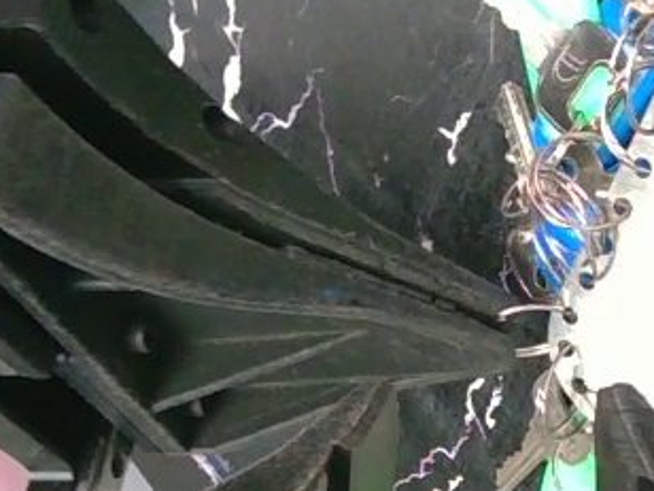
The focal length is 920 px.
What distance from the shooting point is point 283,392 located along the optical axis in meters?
0.218

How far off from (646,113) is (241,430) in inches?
4.57

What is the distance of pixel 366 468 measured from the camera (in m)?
0.117

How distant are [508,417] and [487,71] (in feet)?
0.308

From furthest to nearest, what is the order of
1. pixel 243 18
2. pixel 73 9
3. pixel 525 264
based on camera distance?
pixel 243 18, pixel 525 264, pixel 73 9

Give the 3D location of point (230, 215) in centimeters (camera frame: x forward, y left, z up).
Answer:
(19.0, 1.8, 0.6)

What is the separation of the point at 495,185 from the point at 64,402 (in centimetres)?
11.1

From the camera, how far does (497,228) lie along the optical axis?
0.774ft

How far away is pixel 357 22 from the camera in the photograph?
26.1 cm

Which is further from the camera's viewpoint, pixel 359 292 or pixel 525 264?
pixel 525 264

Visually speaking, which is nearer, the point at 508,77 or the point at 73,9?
the point at 73,9

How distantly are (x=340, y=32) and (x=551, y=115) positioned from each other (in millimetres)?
82

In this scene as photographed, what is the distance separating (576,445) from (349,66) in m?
0.123

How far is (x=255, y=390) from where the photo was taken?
0.219 meters

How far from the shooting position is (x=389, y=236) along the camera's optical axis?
202 mm

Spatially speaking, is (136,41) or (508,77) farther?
(508,77)

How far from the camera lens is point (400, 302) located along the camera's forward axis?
0.195m

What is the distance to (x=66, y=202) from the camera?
162 mm

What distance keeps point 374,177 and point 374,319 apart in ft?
0.279

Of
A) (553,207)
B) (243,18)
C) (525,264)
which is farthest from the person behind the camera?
(243,18)

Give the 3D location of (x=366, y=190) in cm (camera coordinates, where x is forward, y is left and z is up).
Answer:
(27.5, -1.2, 1.6)

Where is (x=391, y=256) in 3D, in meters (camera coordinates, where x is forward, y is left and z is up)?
(0.199, -0.014, -0.002)

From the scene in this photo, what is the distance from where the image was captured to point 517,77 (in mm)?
219
